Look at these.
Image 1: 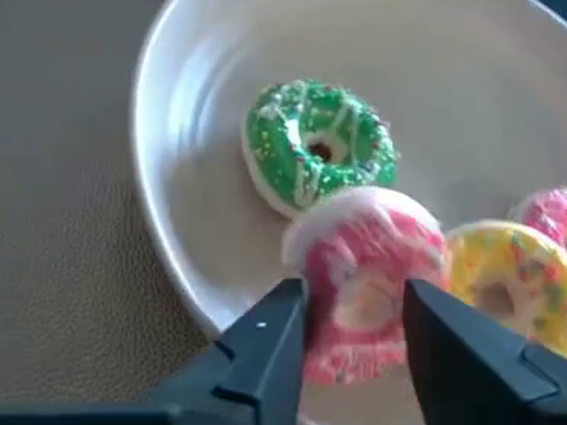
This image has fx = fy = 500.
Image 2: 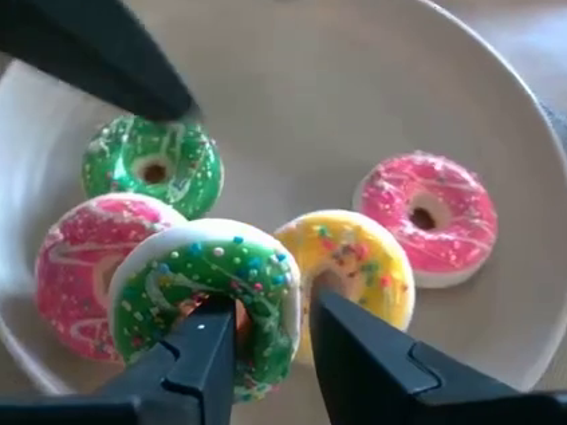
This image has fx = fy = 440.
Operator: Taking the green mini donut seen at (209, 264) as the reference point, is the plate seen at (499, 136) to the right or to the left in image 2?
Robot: right
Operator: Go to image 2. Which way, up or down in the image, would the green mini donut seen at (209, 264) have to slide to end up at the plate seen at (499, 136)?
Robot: up
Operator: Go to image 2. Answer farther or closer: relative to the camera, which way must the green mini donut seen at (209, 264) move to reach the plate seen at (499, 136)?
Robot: farther
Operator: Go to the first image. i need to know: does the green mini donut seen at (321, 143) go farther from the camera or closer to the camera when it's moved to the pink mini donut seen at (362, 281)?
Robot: closer
